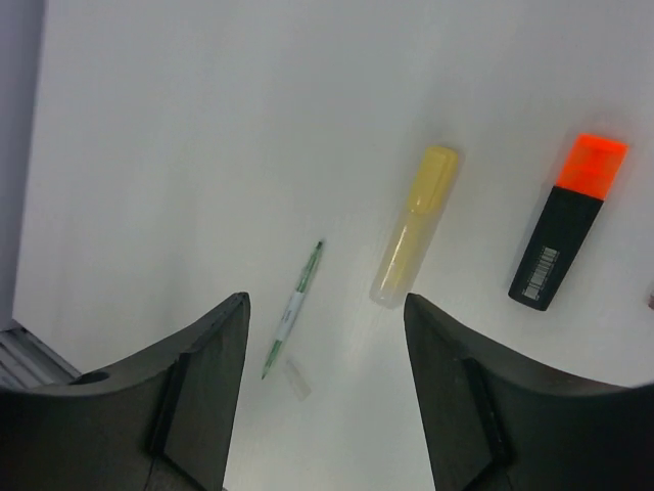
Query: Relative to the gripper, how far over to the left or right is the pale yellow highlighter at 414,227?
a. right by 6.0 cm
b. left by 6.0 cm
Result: a
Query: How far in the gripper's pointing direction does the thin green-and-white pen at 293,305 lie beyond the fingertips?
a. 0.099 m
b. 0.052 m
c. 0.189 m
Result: a
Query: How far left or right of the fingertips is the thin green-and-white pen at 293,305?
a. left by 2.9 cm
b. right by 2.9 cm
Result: a
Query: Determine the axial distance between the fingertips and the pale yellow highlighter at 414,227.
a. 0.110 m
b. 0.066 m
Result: a
